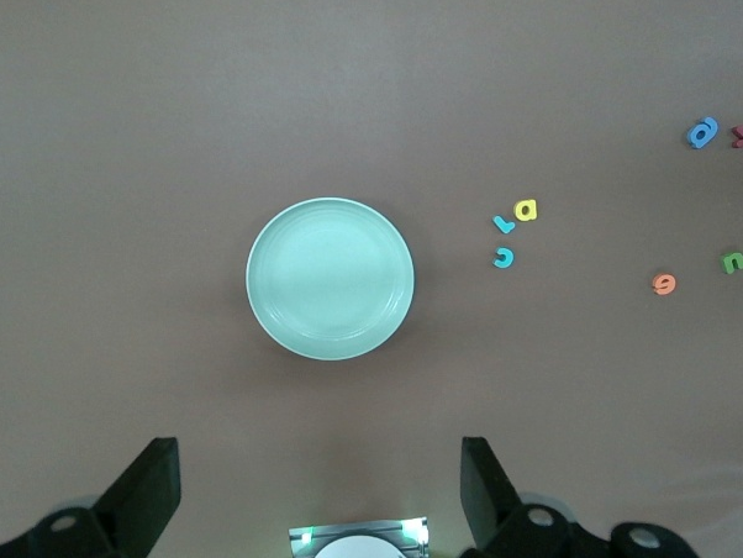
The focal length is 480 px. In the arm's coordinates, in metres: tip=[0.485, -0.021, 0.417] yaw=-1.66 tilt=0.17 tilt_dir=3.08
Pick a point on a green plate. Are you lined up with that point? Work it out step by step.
Green plate: pixel (330, 279)
Going straight down, the gripper lands at: (341, 230)
Offset right in the image: about -0.015 m
Offset up in the image: about -0.060 m
Image right, in the arm's axes = (cos(yaw), sin(yaw)) = (cos(-1.66), sin(-1.66)) = (-0.089, -0.996)
Image up, in the arm's axes = (-sin(yaw), cos(yaw)) = (0.996, -0.089)
Move = offset right * image right + offset up * image up = -0.015 * (-0.089, -0.996) + (-0.060) * (0.996, -0.089) = (-0.058, 0.020) m
Target = tip + move = (0.485, -0.021) + (-0.058, 0.020) = (0.427, -0.001) m
Distance to move = sqrt((-0.058)^2 + 0.020^2) = 0.061 m
Lined up (within 0.02 m)? 0.061 >= 0.02, so no
